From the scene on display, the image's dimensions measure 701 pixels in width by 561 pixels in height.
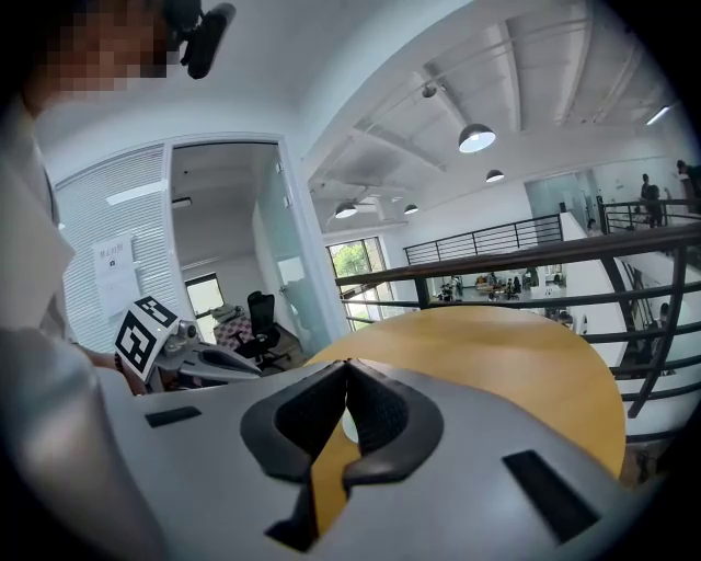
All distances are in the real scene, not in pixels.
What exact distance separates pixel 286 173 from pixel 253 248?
2.869 meters

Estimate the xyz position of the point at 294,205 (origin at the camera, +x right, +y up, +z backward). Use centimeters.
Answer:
(-46.8, 59.2, -128.3)

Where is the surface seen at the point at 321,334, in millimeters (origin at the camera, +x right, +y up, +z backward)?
(-271, -556, -1507)

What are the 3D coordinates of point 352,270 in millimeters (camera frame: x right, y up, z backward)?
(73, 216, -5767)

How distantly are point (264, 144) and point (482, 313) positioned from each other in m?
2.023

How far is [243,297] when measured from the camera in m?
3.554

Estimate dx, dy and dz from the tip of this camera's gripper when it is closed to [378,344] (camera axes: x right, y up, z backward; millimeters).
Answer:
(129, -242, -570)

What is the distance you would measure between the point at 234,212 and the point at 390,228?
17.258 feet

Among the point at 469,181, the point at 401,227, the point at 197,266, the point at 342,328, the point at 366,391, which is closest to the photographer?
the point at 366,391

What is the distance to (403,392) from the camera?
0.061 meters

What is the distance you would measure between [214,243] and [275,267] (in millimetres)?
2273

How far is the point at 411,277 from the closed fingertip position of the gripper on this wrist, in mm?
939

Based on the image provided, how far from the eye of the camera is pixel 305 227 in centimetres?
132.1

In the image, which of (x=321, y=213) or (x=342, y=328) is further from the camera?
(x=321, y=213)

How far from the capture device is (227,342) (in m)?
1.973

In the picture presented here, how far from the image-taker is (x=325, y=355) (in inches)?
27.53

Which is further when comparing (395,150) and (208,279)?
(395,150)

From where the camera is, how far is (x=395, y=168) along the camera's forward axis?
4.412m

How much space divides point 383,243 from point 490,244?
3885 millimetres

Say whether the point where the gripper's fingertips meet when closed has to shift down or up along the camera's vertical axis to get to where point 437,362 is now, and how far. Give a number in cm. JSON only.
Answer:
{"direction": "down", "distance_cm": 22.0}

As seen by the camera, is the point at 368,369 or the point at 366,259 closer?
the point at 368,369

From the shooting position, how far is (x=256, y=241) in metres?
3.197

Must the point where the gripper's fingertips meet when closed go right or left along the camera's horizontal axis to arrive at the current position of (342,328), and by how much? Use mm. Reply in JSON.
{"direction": "left", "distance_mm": 61}

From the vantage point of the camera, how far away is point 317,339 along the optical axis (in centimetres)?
163.1

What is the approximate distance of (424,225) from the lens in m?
6.158

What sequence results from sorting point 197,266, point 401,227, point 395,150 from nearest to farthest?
point 197,266, point 395,150, point 401,227

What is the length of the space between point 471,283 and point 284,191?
6.589 metres
